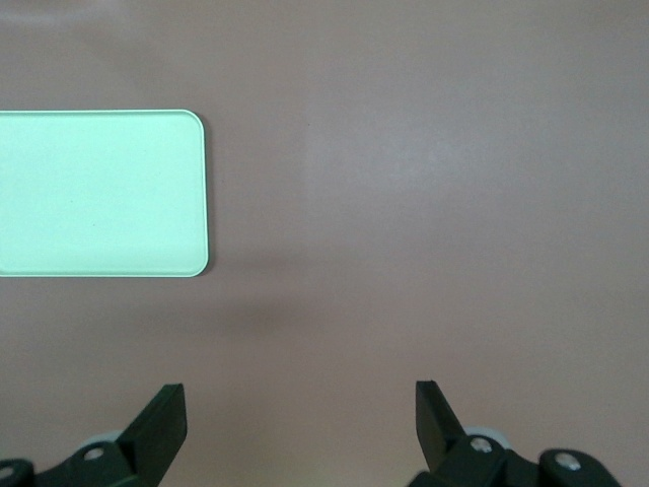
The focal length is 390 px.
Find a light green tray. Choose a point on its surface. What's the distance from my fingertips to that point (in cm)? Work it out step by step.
Where the fingertips would meet: pixel (301, 388), depth ≈ 16.4 cm
Light green tray: pixel (102, 188), depth ≈ 63.2 cm
Ahead = object depth − fingertip depth = 63.2 − 16.4 = 46.8 cm
Right of the fingertips ≈ -35.3 cm
Down from the fingertips ≈ -15.2 cm
Total distance = √(ahead² + right² + down²) = √(46.8² + (-35.3)² + (-15.2)²) = 60.6 cm
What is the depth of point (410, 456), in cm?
67.5
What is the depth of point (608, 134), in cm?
60.7
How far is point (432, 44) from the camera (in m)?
0.599
